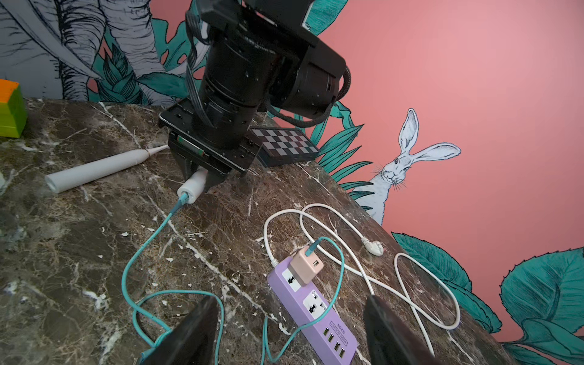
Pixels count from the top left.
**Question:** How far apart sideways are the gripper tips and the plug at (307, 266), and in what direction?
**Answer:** Right 2.4 centimeters.

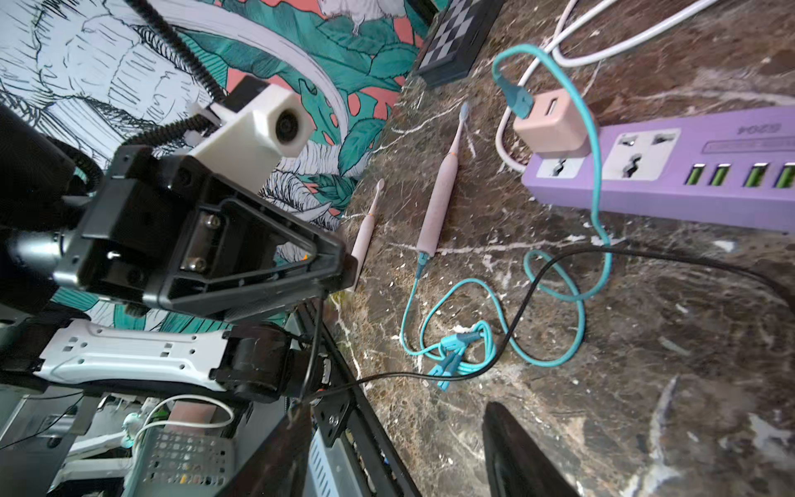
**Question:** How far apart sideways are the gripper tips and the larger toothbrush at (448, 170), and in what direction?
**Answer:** Right 6.8 centimeters.

